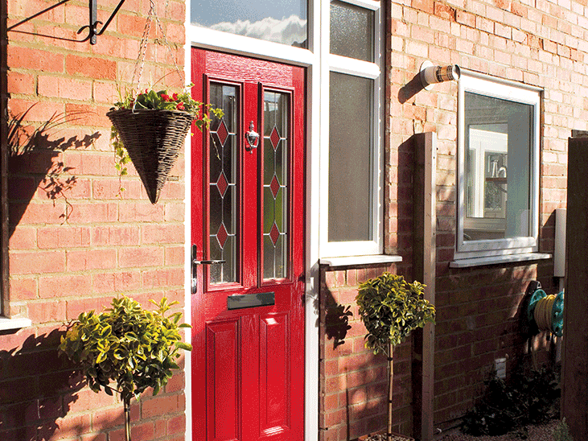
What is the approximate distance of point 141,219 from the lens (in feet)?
10.7

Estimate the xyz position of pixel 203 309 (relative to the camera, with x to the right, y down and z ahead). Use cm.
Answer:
(-50, 49, 362)

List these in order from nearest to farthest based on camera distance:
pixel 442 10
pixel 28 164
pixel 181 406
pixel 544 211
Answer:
pixel 28 164
pixel 181 406
pixel 442 10
pixel 544 211

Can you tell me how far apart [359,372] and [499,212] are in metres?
2.20

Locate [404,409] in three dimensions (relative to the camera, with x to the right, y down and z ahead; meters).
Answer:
(0.79, 1.35, 4.71)

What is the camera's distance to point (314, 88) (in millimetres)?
4126

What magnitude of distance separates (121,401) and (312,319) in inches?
53.4

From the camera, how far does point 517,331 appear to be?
584 centimetres

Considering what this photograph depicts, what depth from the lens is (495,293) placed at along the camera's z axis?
5.56 m

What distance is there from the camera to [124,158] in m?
3.01

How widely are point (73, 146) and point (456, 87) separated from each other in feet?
10.2

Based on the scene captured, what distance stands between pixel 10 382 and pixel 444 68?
335 centimetres

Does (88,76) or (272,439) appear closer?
(88,76)

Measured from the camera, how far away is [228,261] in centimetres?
377

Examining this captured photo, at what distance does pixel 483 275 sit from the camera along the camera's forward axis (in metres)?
5.41

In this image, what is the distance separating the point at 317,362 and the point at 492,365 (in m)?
2.08

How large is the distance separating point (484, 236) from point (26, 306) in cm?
388

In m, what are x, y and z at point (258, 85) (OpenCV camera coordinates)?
(-0.21, -0.79, 3.86)

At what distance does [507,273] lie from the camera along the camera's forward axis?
5.69 m

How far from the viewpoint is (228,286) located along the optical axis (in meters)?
3.74

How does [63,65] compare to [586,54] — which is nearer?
[63,65]

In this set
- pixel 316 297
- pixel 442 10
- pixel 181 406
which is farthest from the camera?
pixel 442 10

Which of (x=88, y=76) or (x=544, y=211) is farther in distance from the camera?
(x=544, y=211)
